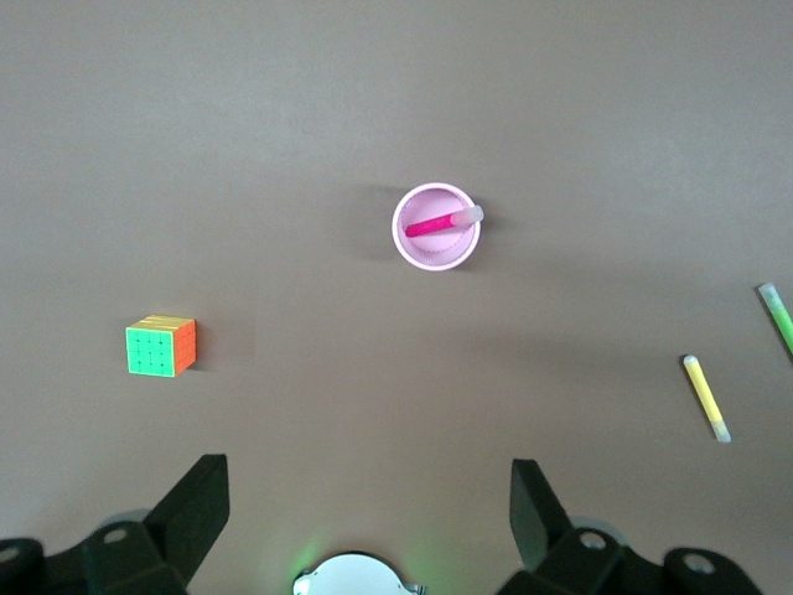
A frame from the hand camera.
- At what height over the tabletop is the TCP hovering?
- 45.6 centimetres
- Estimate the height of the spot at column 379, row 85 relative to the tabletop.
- 0.0 centimetres
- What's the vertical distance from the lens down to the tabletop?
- 59.9 centimetres
